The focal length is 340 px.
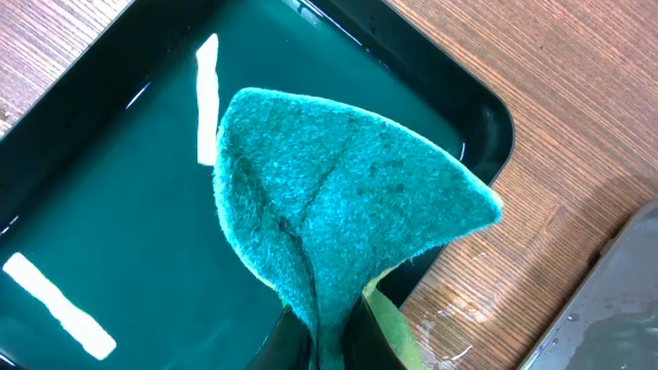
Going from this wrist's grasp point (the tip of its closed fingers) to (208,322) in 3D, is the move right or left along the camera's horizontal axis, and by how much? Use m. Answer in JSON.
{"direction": "left", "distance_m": 0.066}

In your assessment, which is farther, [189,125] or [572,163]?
[572,163]

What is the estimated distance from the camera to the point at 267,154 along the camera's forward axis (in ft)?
0.259

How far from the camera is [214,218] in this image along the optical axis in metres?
0.187

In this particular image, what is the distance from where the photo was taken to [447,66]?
171 millimetres

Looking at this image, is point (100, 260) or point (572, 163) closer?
point (100, 260)

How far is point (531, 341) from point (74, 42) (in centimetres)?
32.3

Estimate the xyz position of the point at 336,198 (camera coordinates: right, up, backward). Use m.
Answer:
(0.002, -0.003, -0.082)

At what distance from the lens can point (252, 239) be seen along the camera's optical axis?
0.249ft

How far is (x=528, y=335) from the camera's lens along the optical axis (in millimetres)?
206

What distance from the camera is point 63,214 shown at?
0.583 ft

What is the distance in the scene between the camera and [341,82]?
7.83 inches

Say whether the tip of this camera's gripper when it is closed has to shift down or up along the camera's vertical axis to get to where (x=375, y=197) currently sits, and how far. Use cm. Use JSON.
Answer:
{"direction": "up", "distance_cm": 3.1}

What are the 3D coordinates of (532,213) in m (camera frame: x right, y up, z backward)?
(0.129, -0.017, -0.211)

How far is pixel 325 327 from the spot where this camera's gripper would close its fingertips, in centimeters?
2.0

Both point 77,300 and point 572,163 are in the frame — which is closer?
point 77,300

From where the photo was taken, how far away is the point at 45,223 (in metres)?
0.176

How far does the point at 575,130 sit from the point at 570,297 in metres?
0.109

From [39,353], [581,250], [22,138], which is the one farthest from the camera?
[581,250]

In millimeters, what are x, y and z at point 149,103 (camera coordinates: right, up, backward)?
(-101, 46, -186)

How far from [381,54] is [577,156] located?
0.146 meters

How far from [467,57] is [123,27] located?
0.194m

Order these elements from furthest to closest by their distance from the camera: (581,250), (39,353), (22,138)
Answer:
(581,250) → (39,353) → (22,138)

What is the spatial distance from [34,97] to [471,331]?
28.5 cm

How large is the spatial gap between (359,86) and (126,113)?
0.133 meters

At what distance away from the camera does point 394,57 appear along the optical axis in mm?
191

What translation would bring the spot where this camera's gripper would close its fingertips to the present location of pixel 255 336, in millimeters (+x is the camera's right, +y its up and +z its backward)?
(-41, -51, -91)
